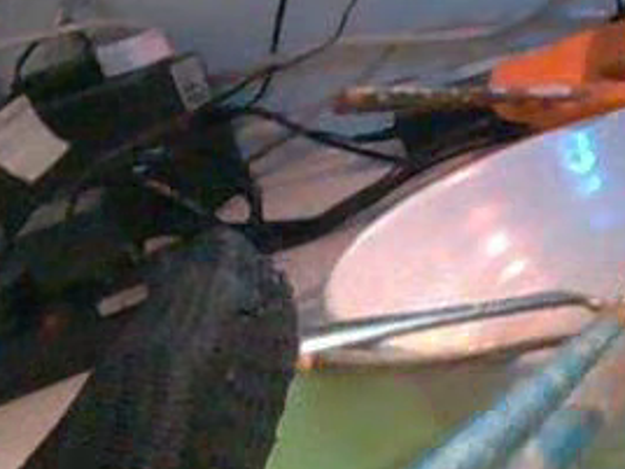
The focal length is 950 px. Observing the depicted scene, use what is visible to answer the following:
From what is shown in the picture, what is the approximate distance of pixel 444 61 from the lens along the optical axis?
2.056 feet

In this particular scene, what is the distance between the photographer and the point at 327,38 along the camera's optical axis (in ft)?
2.163

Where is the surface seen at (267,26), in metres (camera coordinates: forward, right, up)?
(0.676, -0.032, 0.148)

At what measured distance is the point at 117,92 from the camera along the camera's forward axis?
630 millimetres

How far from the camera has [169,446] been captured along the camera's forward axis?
2.73 inches

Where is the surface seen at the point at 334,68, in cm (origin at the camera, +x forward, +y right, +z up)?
(66.2, 1.5, 11.6)

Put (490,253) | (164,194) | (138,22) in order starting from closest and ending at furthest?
(490,253) → (164,194) → (138,22)

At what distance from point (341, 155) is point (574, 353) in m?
0.521

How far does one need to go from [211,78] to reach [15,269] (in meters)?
0.263

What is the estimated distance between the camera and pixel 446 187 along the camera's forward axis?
0.283 meters

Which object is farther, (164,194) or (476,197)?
(164,194)

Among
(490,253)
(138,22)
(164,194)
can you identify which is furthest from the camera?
(138,22)

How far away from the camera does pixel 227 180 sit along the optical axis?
2.105 ft

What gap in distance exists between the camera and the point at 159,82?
637mm

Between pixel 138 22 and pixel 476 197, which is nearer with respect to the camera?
pixel 476 197

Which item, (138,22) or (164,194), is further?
(138,22)

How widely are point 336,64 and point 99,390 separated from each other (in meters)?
0.599

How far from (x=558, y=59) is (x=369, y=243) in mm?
259

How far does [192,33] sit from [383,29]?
15.2 cm

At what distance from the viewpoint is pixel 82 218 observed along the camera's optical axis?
461 millimetres

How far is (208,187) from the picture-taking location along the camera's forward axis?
24.79 inches

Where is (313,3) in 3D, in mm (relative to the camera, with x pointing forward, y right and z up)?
(653, 1, 160)
